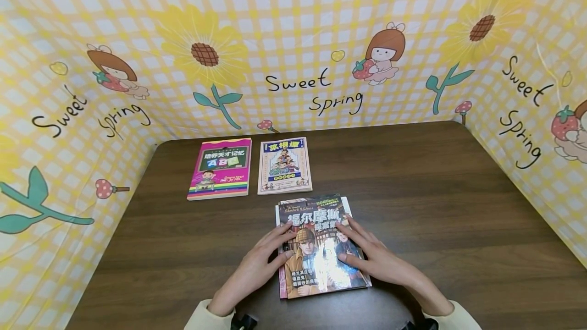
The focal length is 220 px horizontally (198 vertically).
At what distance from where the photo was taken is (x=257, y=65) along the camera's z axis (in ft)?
1.655

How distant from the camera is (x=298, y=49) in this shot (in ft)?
1.582

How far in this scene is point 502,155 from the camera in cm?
60.0

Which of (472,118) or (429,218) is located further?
(472,118)

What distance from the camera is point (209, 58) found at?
0.494 meters

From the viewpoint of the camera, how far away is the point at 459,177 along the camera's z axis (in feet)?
1.946

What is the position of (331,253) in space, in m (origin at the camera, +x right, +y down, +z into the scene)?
(0.056, 0.192, 0.437)

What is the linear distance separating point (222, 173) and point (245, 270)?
32.7cm

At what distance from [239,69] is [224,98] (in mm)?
118

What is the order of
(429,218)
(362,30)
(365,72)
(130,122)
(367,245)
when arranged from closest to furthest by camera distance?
(367,245)
(362,30)
(429,218)
(365,72)
(130,122)

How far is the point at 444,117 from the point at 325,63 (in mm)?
474

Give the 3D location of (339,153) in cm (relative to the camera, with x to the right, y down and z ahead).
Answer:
(11.1, -3.9, 67.7)

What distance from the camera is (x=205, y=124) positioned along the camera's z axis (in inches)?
26.68

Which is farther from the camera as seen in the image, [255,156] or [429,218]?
[255,156]

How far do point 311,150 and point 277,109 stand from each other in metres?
0.168

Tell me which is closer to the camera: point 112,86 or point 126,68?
point 126,68

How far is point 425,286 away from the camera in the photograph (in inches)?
13.96

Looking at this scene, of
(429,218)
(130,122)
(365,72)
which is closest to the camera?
(429,218)

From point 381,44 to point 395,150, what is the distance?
319 millimetres

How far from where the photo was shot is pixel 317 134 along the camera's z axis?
74.2cm

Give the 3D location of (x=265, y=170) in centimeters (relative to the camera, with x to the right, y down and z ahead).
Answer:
(-10.6, 1.5, 63.7)

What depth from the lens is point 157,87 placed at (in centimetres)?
54.7

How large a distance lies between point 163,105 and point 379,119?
63.1 cm
